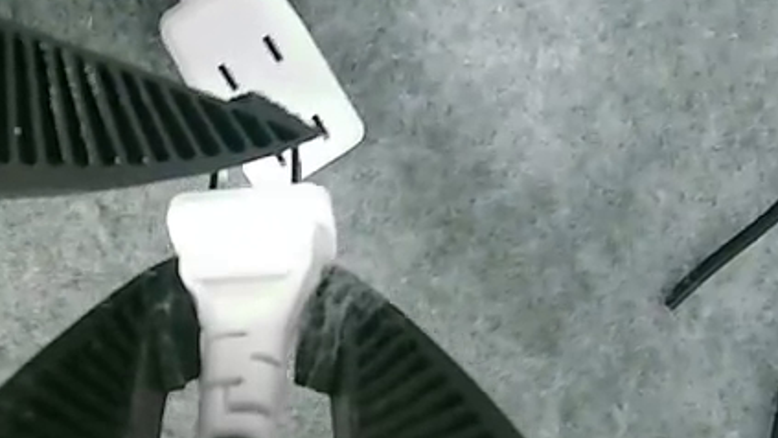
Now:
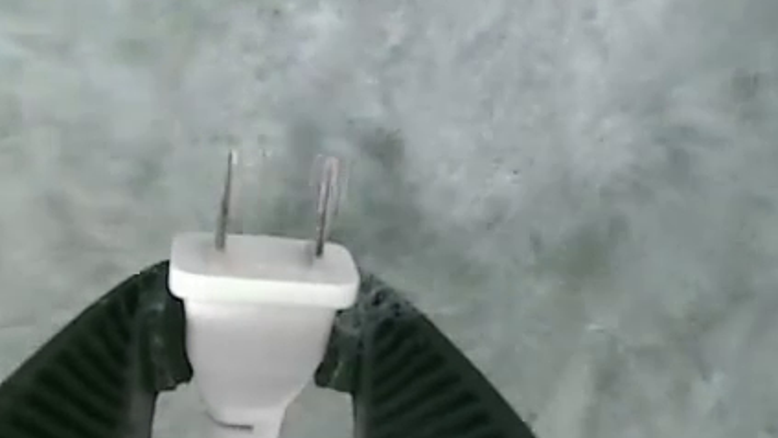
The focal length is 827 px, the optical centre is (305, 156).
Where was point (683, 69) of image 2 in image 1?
[582, 240]
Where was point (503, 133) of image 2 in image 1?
[497, 283]
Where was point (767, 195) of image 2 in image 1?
[636, 300]
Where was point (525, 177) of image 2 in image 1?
[511, 305]
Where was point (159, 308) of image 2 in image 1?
on the gripper
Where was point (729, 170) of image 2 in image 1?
[614, 289]
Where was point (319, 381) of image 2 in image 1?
on the gripper
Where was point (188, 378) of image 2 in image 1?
on the gripper
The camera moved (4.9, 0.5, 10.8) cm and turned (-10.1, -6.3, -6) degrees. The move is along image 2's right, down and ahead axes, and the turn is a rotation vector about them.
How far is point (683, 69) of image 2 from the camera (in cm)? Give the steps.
Match in image 1: (582, 240)
Lens distortion: small
Without the rotation = (582, 240) rotated by (10.1, 6.3, 6) degrees = (682, 129)
Disparity in y = 129 - 69 = 60 px
Pixels from centre = 129 - 156 = -27 px
Depth = (focal length · move down - pixels from centre · move ahead) / disparity = (827 · 0.5 - (-27) · 10.8) / 60 = (413.5 - (-291.6)) / 60 = 705.1 / 60 = 11.8 cm
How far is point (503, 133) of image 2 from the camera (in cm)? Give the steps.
Match in image 1: (497, 283)
Lens distortion: small
Without the rotation = (497, 283) rotated by (10.1, 6.3, 6) degrees = (585, 162)
Disparity in x = 585 - 503 = 82 px
Pixels from centre = 585 - 305 = 280 px
Depth = (focal length · move right - pixels from centre · move ahead) / disparity = (827 · 4.9 - 280 · 10.8) / 82 = (4052.3 - 3024) / 82 = 1028.3 / 82 = 12.5 cm
